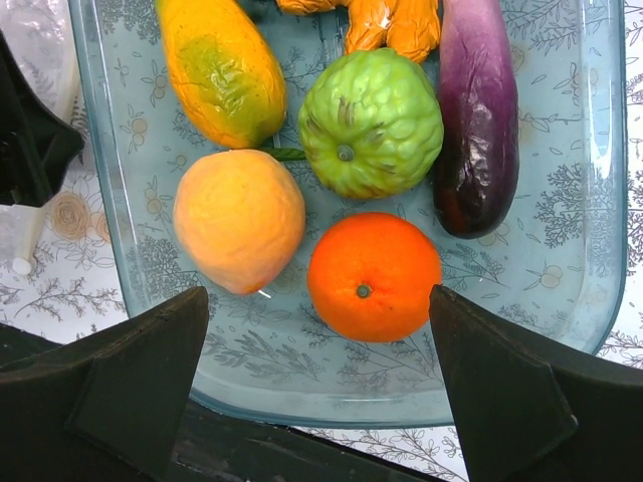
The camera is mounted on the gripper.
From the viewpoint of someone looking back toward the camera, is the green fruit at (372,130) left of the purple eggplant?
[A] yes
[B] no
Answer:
B
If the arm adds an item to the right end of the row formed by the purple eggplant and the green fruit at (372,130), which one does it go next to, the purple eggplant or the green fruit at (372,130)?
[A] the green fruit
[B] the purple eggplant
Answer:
B
